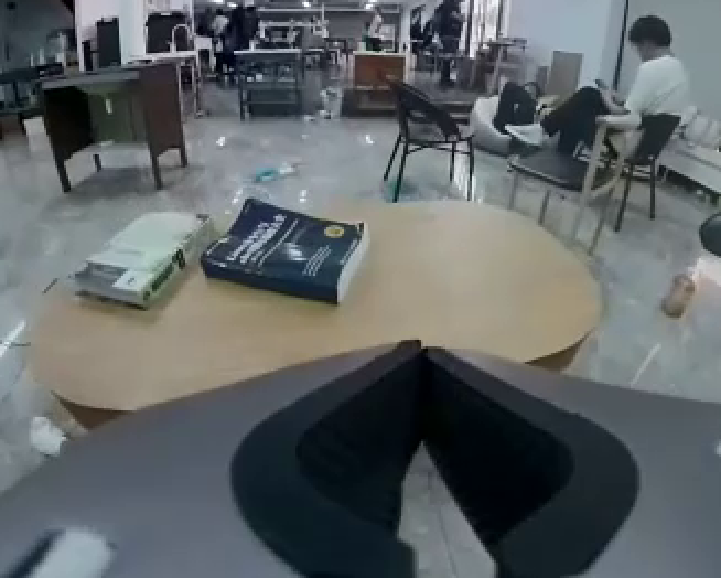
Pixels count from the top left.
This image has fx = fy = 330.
> What depth does the camera see the table located at column 442, row 298 at? Reply in plain English.
It's about 0.5 metres away.
> From where this photo was taken, how far away is the seated person located at column 640, row 100? Reply in plain English.
1.1 metres or so.
> Is the surface at column 653, row 16 located more distant from the camera compared to the surface at column 278, row 60?
nope
> I want to know how far the surface at column 702, row 252 is from the camera. Reply in plain English.
Roughly 1.3 metres from the viewpoint.
> How far is the surface at column 265, row 148 from where the picture was taken? Reply in plain English.
Around 2.6 metres.
